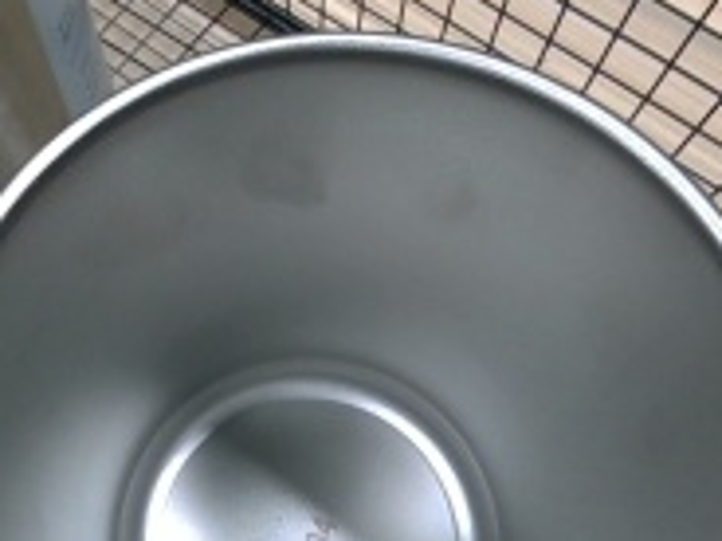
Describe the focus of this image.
The image is soft and somewhat blurry, with little fine detail.
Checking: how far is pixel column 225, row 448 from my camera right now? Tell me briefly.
Somewhere near 0.119 meters.
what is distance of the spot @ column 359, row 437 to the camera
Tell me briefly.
Depth: 0.122 meters.
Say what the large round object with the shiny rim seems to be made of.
Grey metal
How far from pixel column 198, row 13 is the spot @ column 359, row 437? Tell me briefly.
Roughly 0.185 meters.
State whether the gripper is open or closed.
No gripper fingers can be made out in view, so it isn't possible to tell.
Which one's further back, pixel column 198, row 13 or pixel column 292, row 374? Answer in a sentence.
Pixel column 198, row 13 is the farther one.
